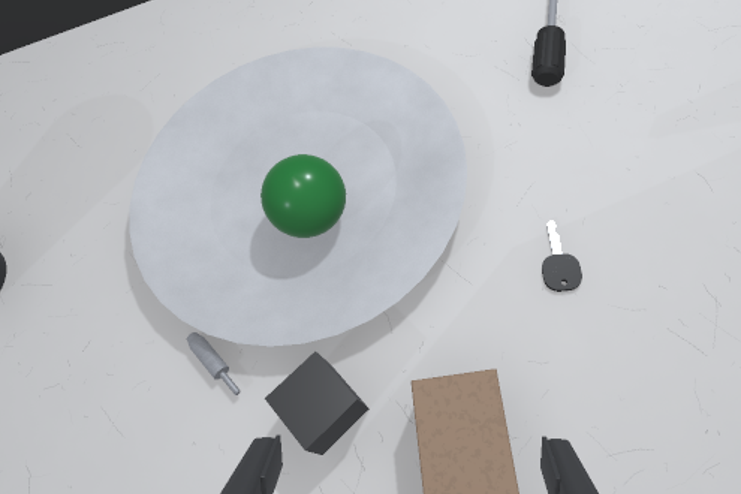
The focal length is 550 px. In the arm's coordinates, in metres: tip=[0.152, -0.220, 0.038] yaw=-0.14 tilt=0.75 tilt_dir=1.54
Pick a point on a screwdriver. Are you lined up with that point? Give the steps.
Screwdriver: at (550, 44)
Going straight down, the gripper lands at: (440, 470)
Offset right in the picture: about 0.087 m
Offset up in the picture: about 0.300 m
Picture right, in the arm's axes = (cos(yaw), sin(yaw)) = (cos(-0.14), sin(-0.14)) = (0.990, -0.140)
Picture up, in the arm's axes = (-sin(yaw), cos(yaw)) = (0.140, 0.990)
Move = offset right * picture right + offset up * picture up = 0.087 * (0.990, -0.140) + 0.300 * (0.140, 0.990) = (0.128, 0.285) m
Target = tip + move = (0.152, -0.220) + (0.128, 0.285) = (0.280, 0.065) m
Length of the move = sqrt(0.128^2 + 0.285^2) = 0.312 m
Lined up (within 0.02 m)? 0.312 >= 0.02, so no
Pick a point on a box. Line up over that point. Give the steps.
Box: at (470, 490)
Going straight down, the gripper lands at: (440, 470)
Offset right in the picture: about 0.014 m
Offset up in the picture: about -0.008 m
Picture right, in the arm's axes = (cos(yaw), sin(yaw)) = (cos(-0.14), sin(-0.14)) = (0.990, -0.140)
Picture up, in the arm's axes = (-sin(yaw), cos(yaw)) = (0.140, 0.990)
Move = offset right * picture right + offset up * picture up = 0.014 * (0.990, -0.140) + (-0.008) * (0.140, 0.990) = (0.013, -0.010) m
Target = tip + move = (0.152, -0.220) + (0.013, -0.010) = (0.165, -0.230) m
Length of the move = sqrt(0.013^2 + (-0.010)^2) = 0.016 m
Lined up before the move (within 0.02 m)? 0.016 < 0.02, so yes
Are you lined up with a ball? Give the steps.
Ball: at (303, 196)
Going straight down, the gripper lands at: (440, 470)
Offset right in the picture: about -0.084 m
Offset up in the picture: about 0.156 m
Picture right, in the arm's axes = (cos(yaw), sin(yaw)) = (cos(-0.14), sin(-0.14)) = (0.990, -0.140)
Picture up, in the arm's axes = (-sin(yaw), cos(yaw)) = (0.140, 0.990)
Move = offset right * picture right + offset up * picture up = -0.084 * (0.990, -0.140) + 0.156 * (0.140, 0.990) = (-0.061, 0.166) m
Target = tip + move = (0.152, -0.220) + (-0.061, 0.166) = (0.091, -0.054) m
Length of the move = sqrt((-0.061)^2 + 0.166^2) = 0.177 m
Lined up (within 0.02 m)? 0.177 >= 0.02, so no
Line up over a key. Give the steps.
Key: at (560, 265)
Going straight down, the gripper lands at: (440, 470)
Offset right in the picture: about 0.078 m
Offset up in the picture: about 0.125 m
Picture right, in the arm's axes = (cos(yaw), sin(yaw)) = (cos(-0.14), sin(-0.14)) = (0.990, -0.140)
Picture up, in the arm's axes = (-sin(yaw), cos(yaw)) = (0.140, 0.990)
Move = offset right * picture right + offset up * picture up = 0.078 * (0.990, -0.140) + 0.125 * (0.140, 0.990) = (0.095, 0.113) m
Target = tip + move = (0.152, -0.220) + (0.095, 0.113) = (0.247, -0.107) m
Length of the move = sqrt(0.095^2 + 0.113^2) = 0.148 m
Lined up before the move (within 0.02 m)? 0.148 >= 0.02, so no
